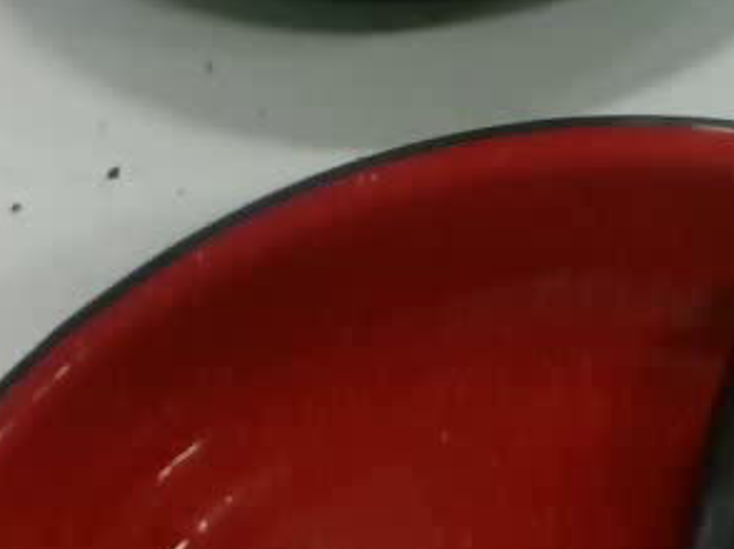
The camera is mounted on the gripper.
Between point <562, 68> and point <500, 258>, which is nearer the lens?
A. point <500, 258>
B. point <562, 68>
A. point <500, 258>
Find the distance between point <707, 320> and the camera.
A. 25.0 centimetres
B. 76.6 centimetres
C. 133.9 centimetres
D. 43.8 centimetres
A. 25.0 centimetres
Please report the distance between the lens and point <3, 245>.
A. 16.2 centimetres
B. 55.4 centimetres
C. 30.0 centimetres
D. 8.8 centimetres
C. 30.0 centimetres
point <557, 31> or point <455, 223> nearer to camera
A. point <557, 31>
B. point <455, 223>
B. point <455, 223>
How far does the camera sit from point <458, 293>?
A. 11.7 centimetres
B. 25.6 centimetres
B. 25.6 centimetres
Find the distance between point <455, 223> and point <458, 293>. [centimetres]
1.4 centimetres
